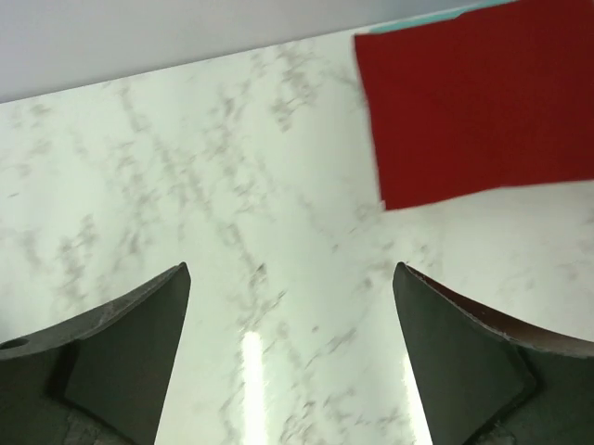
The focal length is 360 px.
| 3D dist pixel (386, 162) to pixel (255, 204) | 17.2 centimeters |
| 3D dist pixel (559, 231) to pixel (443, 30) | 26.1 centimeters |
| 3D dist pixel (136, 106) to pixel (266, 361) | 41.7 centimeters |
| depth of pixel (136, 106) | 54.8 centimeters |
| depth of pixel (508, 124) | 38.5 centimeters |
| pixel (386, 162) z distance from camera | 40.3 centimeters |
